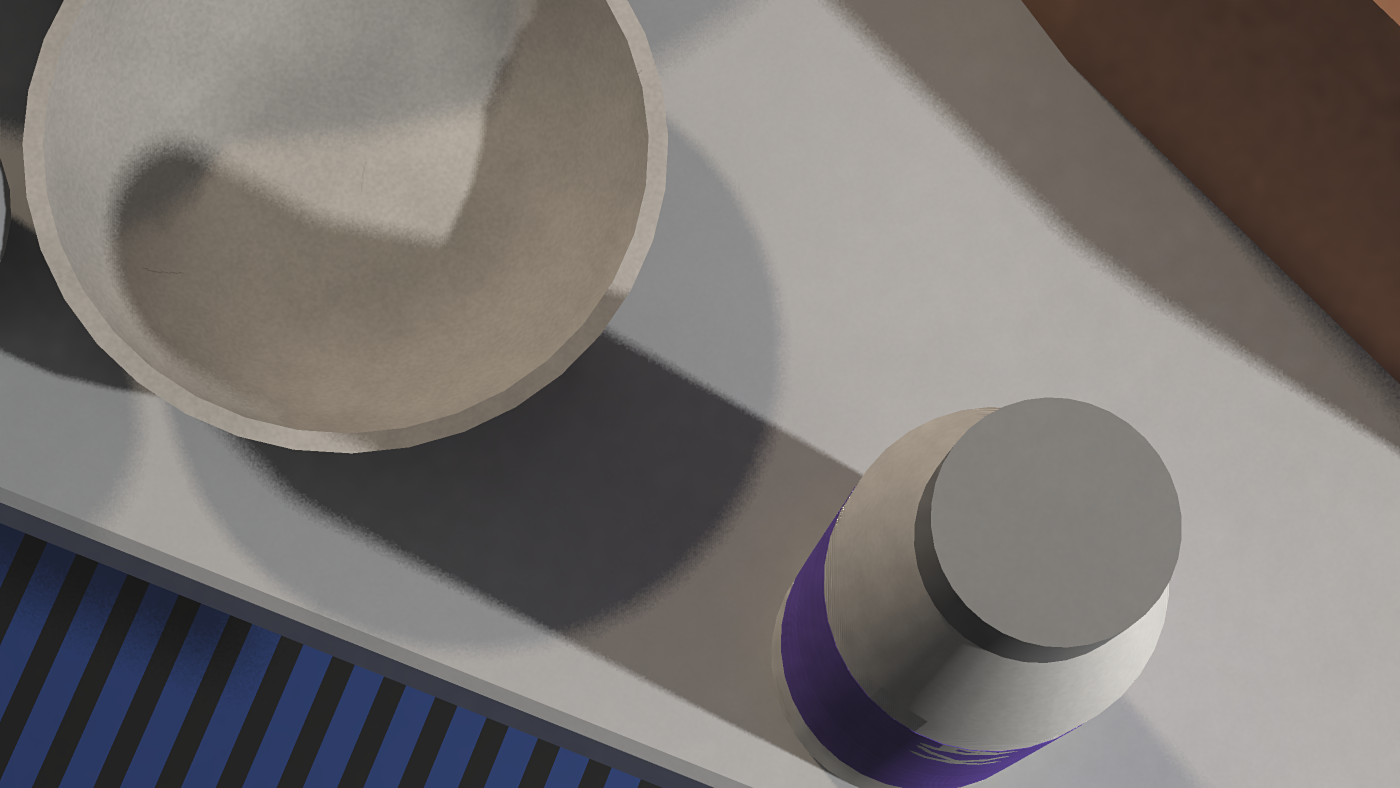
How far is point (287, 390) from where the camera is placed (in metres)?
0.43

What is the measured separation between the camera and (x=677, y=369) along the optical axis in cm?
45.3

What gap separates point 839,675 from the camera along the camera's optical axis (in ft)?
1.25

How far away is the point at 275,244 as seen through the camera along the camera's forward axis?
448mm

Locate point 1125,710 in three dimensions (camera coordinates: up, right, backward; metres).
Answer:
(-0.050, 0.067, -0.445)

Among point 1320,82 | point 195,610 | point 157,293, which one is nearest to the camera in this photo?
point 1320,82

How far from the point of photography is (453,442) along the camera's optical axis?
1.466ft

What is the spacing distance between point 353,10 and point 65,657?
3.176 ft

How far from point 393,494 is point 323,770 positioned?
94.8 cm

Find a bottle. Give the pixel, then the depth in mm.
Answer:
(978, 595), 331 mm

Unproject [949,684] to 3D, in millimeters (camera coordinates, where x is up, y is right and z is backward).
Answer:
(-36, 31, -354)

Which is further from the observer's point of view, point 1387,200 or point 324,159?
point 324,159

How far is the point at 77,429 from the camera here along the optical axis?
1.452ft

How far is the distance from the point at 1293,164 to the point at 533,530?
0.13m

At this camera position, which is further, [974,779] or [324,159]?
[324,159]

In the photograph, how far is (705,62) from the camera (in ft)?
1.53

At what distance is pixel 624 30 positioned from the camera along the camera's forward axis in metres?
0.43

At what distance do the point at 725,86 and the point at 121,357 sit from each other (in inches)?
4.36
